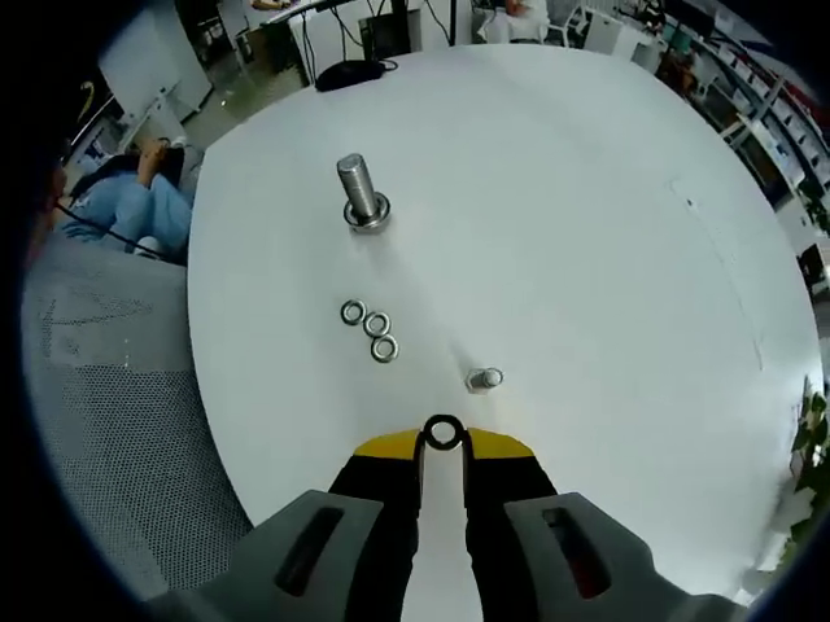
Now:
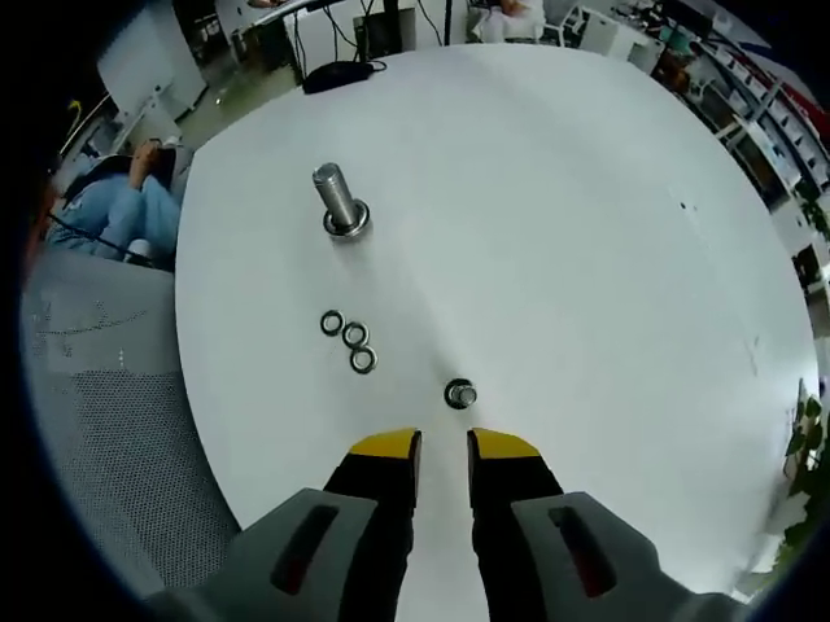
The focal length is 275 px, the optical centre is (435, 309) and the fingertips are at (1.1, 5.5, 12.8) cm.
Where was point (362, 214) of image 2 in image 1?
[382, 207]
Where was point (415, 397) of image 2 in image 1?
[436, 385]
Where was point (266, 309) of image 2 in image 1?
[283, 299]
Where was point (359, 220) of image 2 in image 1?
[380, 213]
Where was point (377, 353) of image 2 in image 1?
[398, 342]
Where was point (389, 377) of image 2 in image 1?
[410, 366]
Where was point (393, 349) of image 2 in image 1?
[415, 338]
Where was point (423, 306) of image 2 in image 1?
[443, 296]
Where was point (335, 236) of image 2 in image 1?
[355, 227]
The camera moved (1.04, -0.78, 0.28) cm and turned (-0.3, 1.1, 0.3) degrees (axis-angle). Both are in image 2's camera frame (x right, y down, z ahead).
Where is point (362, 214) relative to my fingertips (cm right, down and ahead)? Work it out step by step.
In image 1: (382, 207)
Lens distortion: too large to triangulate
Depth ≈ 19.3 cm
Right of the camera ≈ -5.5 cm
Down from the camera ≈ -7.2 cm
From the fingertips = (right, down, depth) − fingertips = (-5.5, -7.2, 19.3) − (1.1, 5.5, 12.8) = (-6.6, -12.7, 6.5) cm
Is that point where the fingertips would close? no
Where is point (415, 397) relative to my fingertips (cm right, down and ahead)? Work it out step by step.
In image 1: (436, 385)
Lens distortion: small
Without the rotation = (436, 385) rotated by (0.3, -1.1, -0.3) degrees = (431, 383)
Shift in x = 431 − 415 = 16 px
Pixels from centre = 431 − 435 = -4 px
Depth = (focal length × move right − pixels from centre × move ahead) ÷ shift = (275 × 1.04 − (-4) × 0.28) ÷ 16 = (286 − (-1.12)) ÷ 16 = 287.12 ÷ 16 = 17.9 cm
Right of the camera ≈ -1.4 cm
Down from the camera ≈ 6.0 cm
From the fingertips = (right, down, depth) − fingertips = (-1.4, 6.0, 17.9) − (1.1, 5.5, 12.8) = (-2.5, 0.5, 5.1) cm
Is that point where the fingertips would close? no
